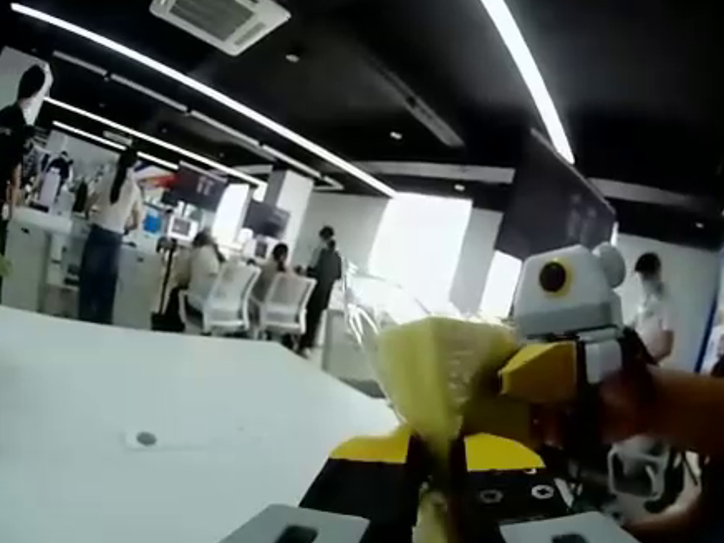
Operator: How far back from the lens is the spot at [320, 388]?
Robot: 0.99 m
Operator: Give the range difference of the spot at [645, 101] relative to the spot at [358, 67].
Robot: -1.06 m
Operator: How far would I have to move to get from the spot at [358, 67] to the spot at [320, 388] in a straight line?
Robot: 2.86 m
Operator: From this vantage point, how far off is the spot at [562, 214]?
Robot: 0.88 m
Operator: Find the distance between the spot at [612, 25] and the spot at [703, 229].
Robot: 3.31 m
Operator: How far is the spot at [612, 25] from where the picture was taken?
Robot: 1.29 m
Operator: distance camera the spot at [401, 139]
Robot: 4.32 m
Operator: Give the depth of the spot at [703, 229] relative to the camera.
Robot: 2.78 m
